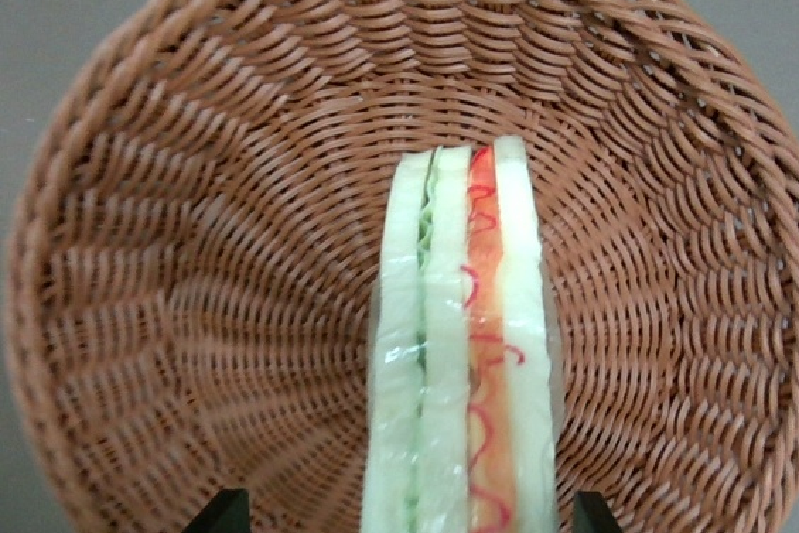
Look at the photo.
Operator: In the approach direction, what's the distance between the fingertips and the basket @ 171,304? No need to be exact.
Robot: About 3 in.
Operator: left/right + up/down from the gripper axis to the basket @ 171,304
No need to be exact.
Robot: Left by 4 in; up by 2 in.
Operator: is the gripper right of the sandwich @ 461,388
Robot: No.
